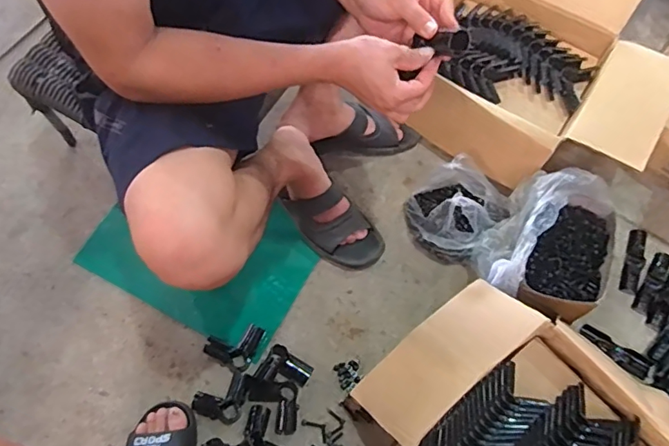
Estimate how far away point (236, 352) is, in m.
0.878
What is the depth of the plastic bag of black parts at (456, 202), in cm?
93.0
